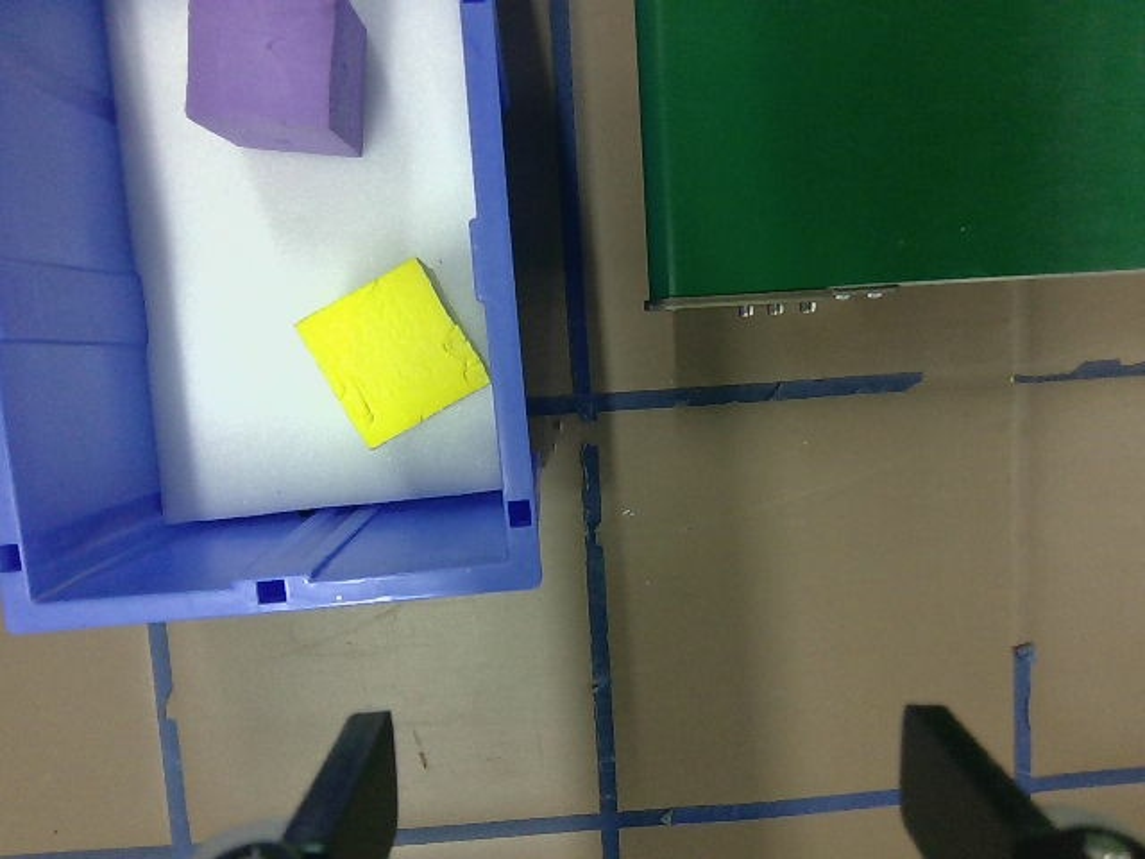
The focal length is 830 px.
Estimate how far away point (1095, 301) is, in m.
0.45
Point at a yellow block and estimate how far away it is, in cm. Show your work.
Position in the image: (390, 353)
Edges: (358, 290), (429, 416)
Apparent size = sqrt((429 - 358)^2 + (416 - 290)^2) = 145 px
True size: about 6.0 cm
Depth = focal length * true size / apparent size = 830 * 6.0 / 145 = 34.3 cm
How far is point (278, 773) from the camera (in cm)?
46.4
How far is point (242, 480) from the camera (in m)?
0.41
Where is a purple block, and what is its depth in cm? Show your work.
Position in the image: (276, 67)
Edges: (189, 73), (364, 78)
Apparent size = sqrt((364 - 189)^2 + (78 - 73)^2) = 175 px
True size: about 7.5 cm
Depth = focal length * true size / apparent size = 830 * 7.5 / 175 = 35.6 cm
